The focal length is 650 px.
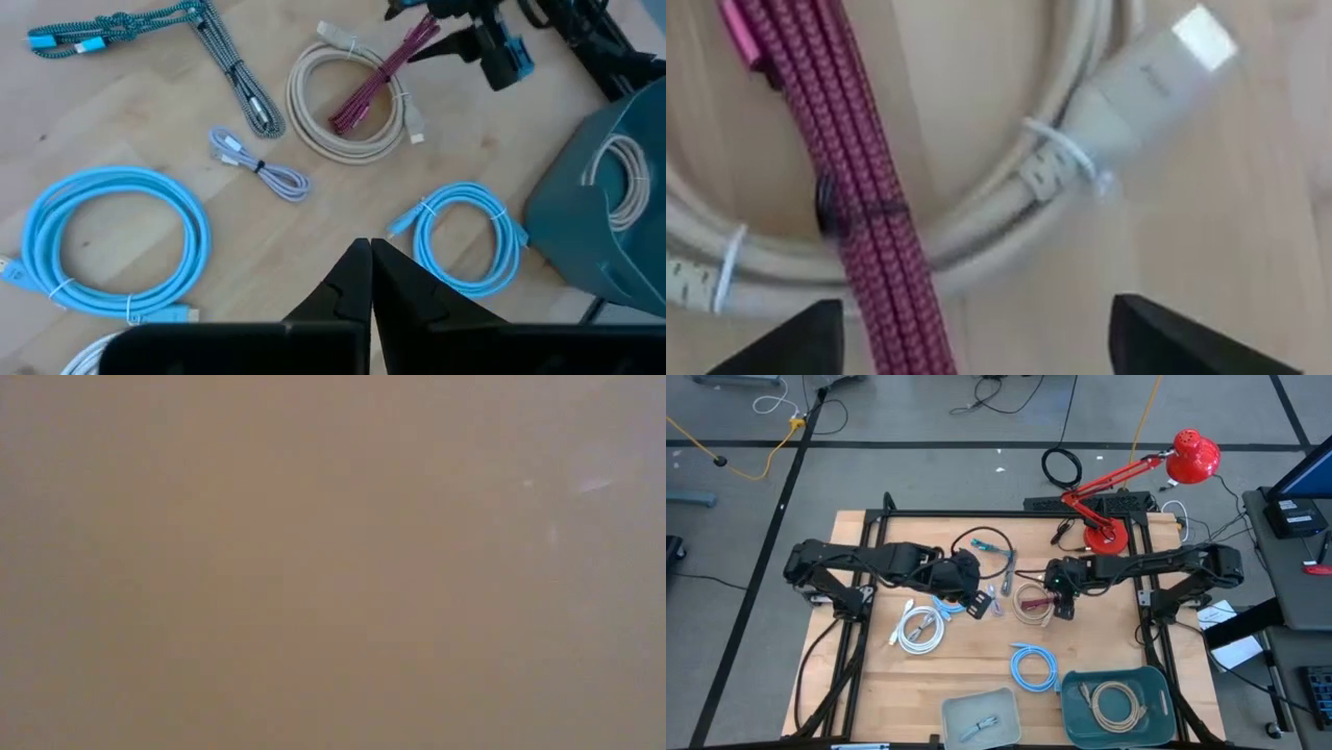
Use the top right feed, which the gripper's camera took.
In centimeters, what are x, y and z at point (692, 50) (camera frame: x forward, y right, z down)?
(14.8, -7.4, -3.3)

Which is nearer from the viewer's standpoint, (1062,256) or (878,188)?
(878,188)

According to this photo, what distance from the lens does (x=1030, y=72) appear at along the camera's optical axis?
163mm

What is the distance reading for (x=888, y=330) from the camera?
4.97 inches

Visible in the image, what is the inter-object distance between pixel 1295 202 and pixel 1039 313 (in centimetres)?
7.2

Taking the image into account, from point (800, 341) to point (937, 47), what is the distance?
0.096 metres

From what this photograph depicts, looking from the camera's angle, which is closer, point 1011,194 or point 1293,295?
point 1011,194

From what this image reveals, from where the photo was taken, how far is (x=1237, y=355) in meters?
0.084

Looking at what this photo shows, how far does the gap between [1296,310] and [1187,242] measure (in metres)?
0.034

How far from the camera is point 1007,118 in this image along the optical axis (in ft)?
0.530

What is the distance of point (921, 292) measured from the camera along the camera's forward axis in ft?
0.426

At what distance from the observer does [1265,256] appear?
173mm

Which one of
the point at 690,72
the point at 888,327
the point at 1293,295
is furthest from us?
the point at 1293,295

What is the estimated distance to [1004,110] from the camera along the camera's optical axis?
0.530ft

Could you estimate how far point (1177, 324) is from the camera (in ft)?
0.310

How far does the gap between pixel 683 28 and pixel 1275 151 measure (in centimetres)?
15.1

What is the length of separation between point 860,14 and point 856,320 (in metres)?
0.074

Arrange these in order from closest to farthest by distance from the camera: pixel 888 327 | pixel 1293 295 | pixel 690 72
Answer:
pixel 888 327 < pixel 690 72 < pixel 1293 295

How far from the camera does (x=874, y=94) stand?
15.6 centimetres

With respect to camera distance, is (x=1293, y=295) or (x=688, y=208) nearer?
(x=688, y=208)

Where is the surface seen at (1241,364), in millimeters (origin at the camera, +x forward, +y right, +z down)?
(81, 29, 21)

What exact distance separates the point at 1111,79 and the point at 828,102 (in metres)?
0.062

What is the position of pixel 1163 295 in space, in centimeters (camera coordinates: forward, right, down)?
(16.8, 4.0, 2.7)
